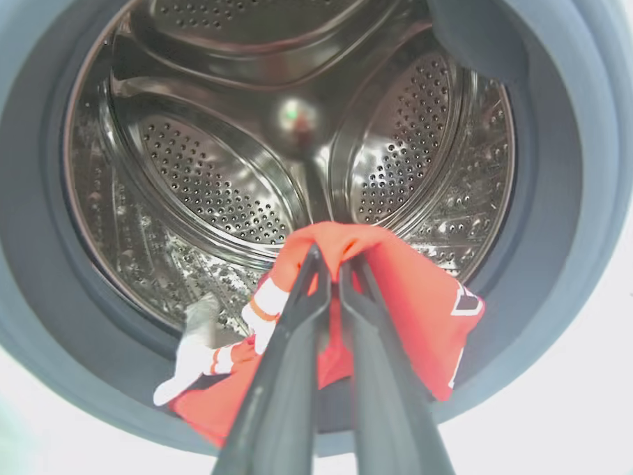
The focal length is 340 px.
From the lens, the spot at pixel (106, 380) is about 0.224 metres away.
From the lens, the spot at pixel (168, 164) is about 0.549 metres away.
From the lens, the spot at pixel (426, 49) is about 0.484 metres away.
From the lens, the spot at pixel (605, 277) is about 0.198 metres away.
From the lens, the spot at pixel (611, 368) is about 0.230 metres away.
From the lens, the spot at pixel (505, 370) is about 0.231 metres away.
